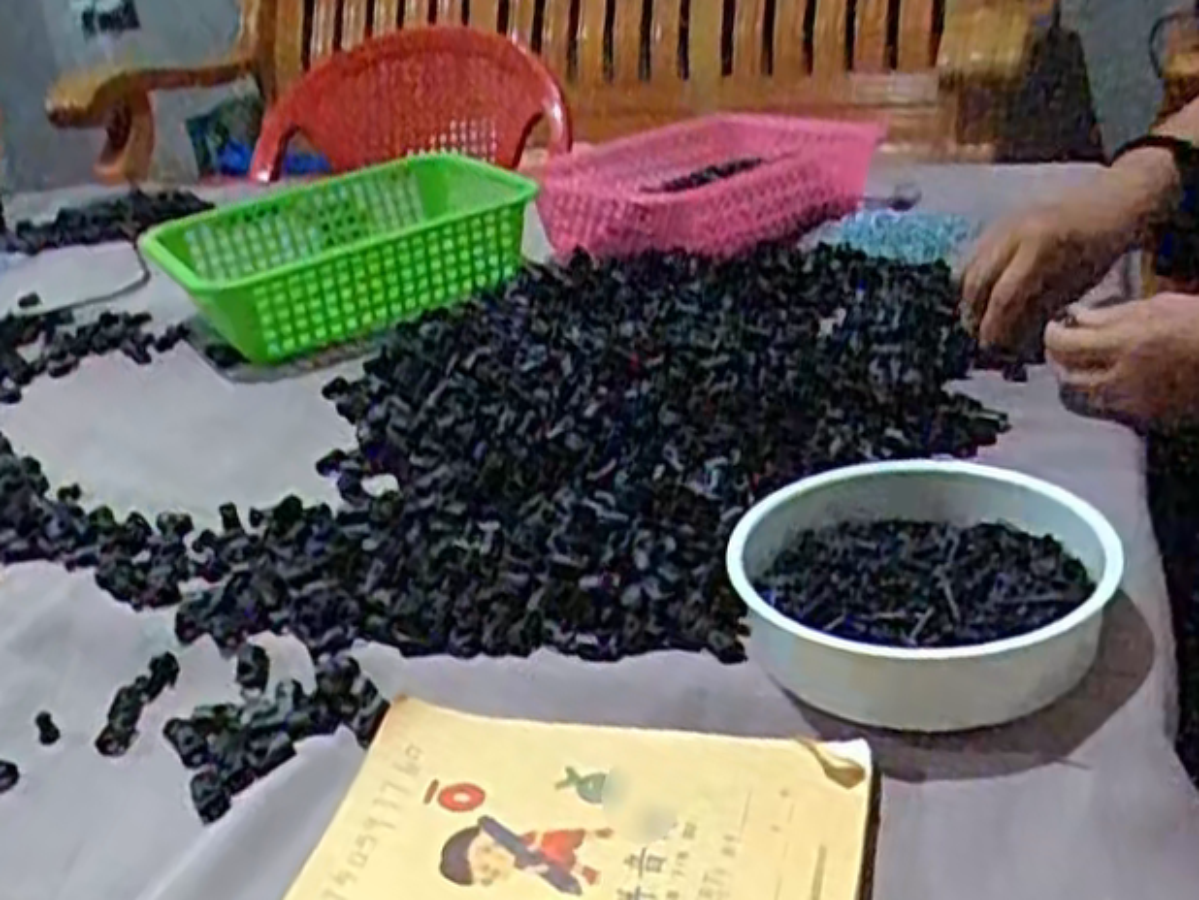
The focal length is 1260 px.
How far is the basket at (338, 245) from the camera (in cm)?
107.8
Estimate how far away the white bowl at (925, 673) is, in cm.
57.6
